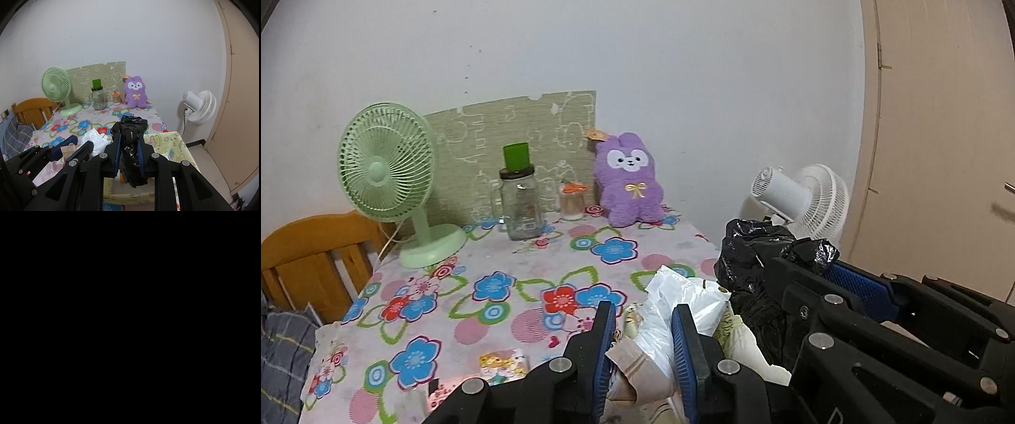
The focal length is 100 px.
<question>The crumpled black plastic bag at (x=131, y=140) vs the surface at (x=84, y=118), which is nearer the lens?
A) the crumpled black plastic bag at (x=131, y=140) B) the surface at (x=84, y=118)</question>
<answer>A) the crumpled black plastic bag at (x=131, y=140)</answer>
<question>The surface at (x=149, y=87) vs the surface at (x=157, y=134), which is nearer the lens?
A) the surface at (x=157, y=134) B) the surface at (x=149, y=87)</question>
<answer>A) the surface at (x=157, y=134)</answer>
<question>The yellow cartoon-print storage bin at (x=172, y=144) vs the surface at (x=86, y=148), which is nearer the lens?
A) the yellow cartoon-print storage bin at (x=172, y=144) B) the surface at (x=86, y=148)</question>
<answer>B) the surface at (x=86, y=148)</answer>
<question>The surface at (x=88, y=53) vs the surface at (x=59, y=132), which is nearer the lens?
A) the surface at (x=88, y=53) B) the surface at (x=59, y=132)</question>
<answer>B) the surface at (x=59, y=132)</answer>
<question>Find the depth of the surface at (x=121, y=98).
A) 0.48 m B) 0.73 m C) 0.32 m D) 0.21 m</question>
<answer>B) 0.73 m</answer>
